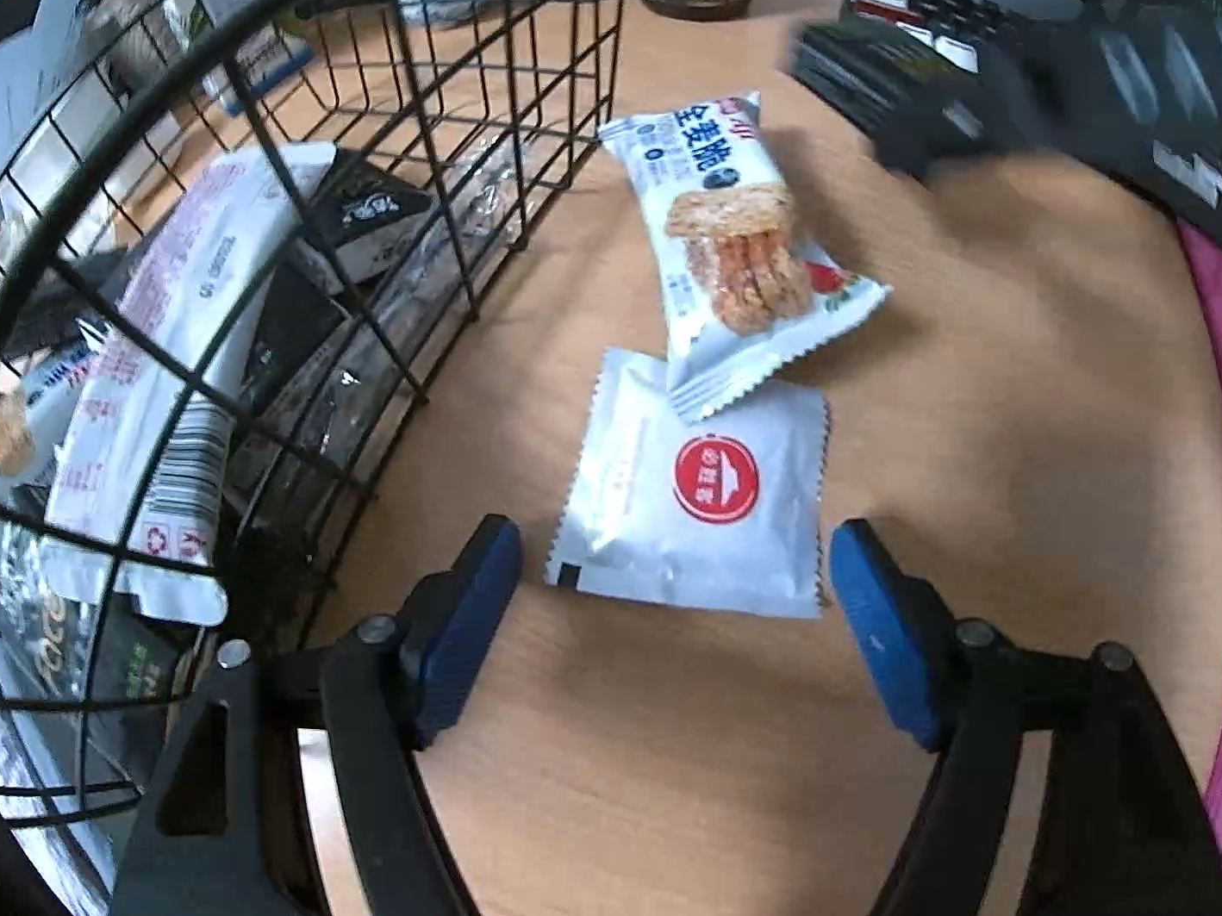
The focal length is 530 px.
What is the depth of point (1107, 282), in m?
0.165
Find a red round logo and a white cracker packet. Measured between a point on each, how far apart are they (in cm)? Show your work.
Red round logo: pixel (699, 495), depth ≈ 12.5 cm
White cracker packet: pixel (729, 246), depth ≈ 12.7 cm
Offset in the image plane ≈ 6.1 cm
Depth offset = 12.7 - 12.5 = 0.2 cm
Distance = sqrt(offset in the image plane^2 + depth offset^2) = sqrt(6.1^2 + 0.2^2) = 6.1 cm
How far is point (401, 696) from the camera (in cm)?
6.1
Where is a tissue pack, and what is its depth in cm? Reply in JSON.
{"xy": [885, 72], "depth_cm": 11.4}
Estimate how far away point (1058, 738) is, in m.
0.053
